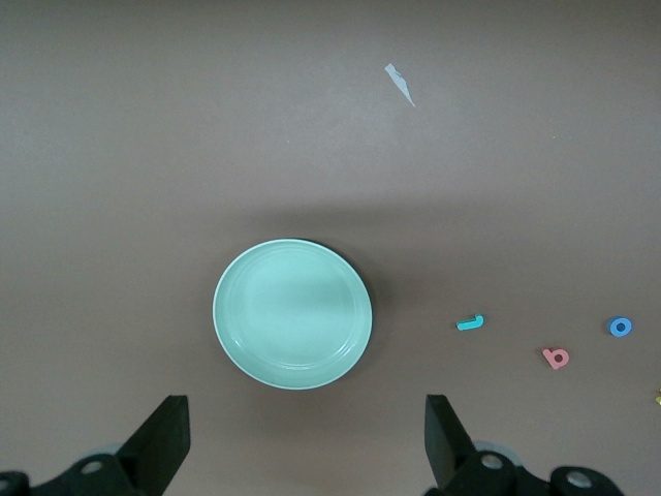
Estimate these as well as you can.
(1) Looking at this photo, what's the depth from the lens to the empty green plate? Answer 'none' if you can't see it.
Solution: Around 51.6 centimetres.
